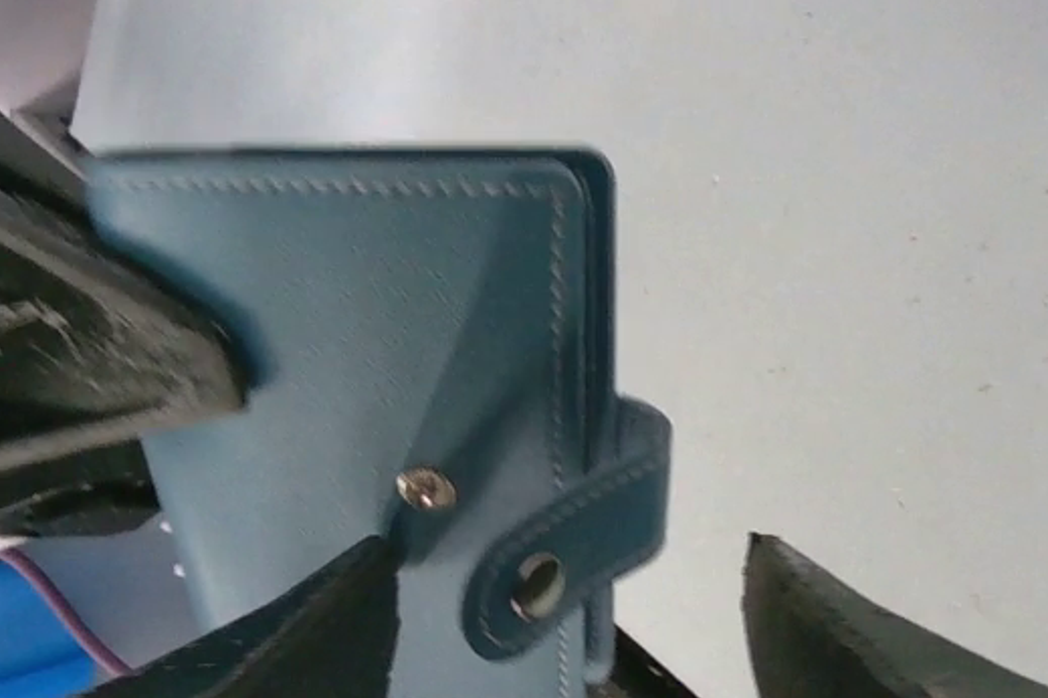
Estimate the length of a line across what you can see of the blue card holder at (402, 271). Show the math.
Real size ≈ 8.6 cm
Edges: (150, 435), (669, 435)
Apparent size = 669 - 150 = 519 px
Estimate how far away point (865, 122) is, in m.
0.284
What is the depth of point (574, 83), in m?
0.343
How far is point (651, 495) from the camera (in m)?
0.141
